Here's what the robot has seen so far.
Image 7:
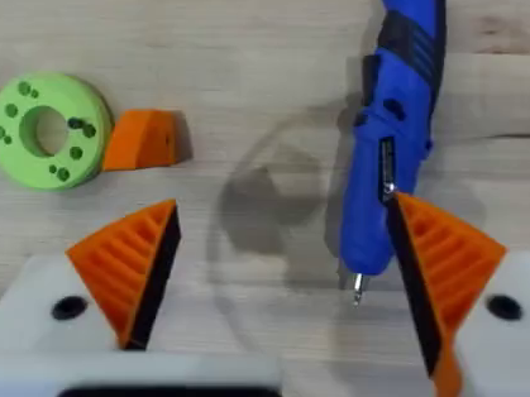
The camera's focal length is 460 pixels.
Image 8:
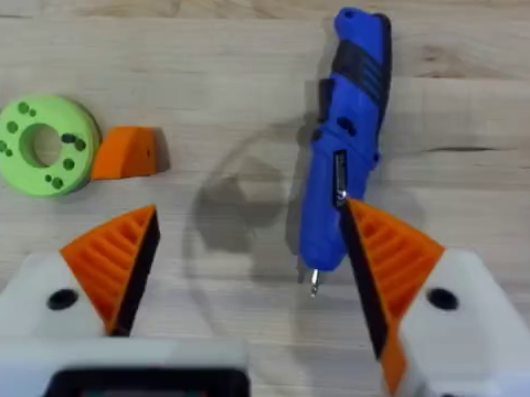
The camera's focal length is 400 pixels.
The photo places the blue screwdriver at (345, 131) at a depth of 0.308 meters.
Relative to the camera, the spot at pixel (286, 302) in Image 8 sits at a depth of 0.363 meters.
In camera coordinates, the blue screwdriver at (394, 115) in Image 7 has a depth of 0.302 meters.
